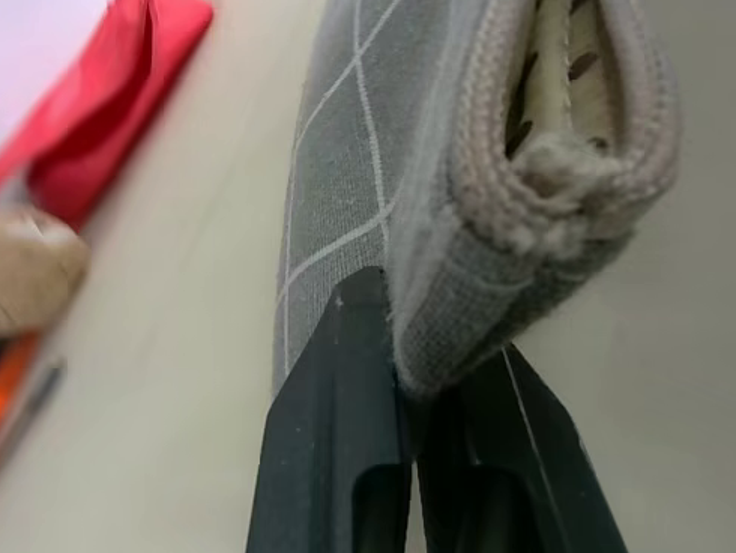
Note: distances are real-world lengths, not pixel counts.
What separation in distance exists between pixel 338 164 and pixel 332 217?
0.040 ft

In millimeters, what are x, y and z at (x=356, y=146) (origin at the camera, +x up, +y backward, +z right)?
(27, -122, -2)

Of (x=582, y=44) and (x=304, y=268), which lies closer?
(x=582, y=44)

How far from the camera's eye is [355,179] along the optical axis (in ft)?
0.389

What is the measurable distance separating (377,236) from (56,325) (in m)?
0.343

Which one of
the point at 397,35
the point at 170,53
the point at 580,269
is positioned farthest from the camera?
the point at 170,53

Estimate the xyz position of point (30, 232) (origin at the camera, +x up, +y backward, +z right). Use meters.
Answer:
(0.025, -0.329, -0.190)

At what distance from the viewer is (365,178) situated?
116 mm

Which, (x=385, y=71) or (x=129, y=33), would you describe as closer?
(x=385, y=71)

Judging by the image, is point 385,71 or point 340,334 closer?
point 340,334

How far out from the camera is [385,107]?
118 mm

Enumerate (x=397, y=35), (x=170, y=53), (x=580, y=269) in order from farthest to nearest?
(x=170, y=53), (x=397, y=35), (x=580, y=269)

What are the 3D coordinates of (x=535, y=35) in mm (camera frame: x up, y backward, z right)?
(26, -64, 18)

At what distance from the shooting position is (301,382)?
0.064 meters

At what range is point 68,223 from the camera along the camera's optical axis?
16.68 inches

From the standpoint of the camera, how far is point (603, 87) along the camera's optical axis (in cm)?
6.2

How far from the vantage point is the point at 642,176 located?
0.055 meters

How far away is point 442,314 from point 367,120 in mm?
73

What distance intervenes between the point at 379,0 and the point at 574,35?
78mm

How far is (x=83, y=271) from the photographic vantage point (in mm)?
366

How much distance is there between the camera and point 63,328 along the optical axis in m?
0.369
